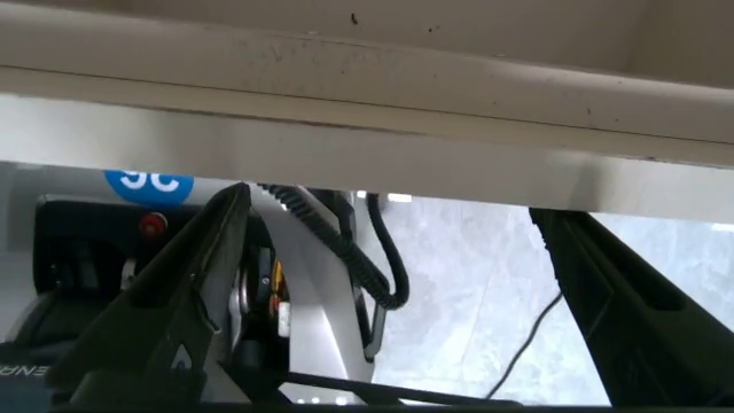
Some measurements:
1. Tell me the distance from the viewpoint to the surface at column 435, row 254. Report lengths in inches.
about 28.1 in
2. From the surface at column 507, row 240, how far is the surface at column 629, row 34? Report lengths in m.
about 0.513 m
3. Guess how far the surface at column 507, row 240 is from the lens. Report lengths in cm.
about 71.3 cm
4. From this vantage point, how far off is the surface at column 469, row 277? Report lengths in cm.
about 73.0 cm
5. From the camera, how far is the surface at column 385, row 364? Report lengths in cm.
about 78.3 cm
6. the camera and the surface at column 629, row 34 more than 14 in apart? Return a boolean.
false
